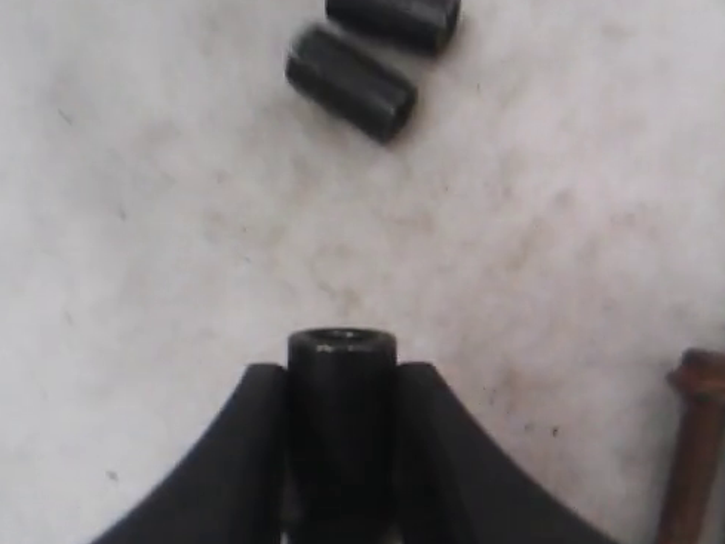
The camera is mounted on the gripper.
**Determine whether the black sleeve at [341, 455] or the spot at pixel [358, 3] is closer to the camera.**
the black sleeve at [341, 455]

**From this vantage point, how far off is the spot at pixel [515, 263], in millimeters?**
202 millimeters

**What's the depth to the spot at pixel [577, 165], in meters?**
0.197 meters

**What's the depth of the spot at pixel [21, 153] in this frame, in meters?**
0.224 meters

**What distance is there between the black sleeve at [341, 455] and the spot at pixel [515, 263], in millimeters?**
107 millimeters

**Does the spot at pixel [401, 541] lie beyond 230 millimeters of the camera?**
no

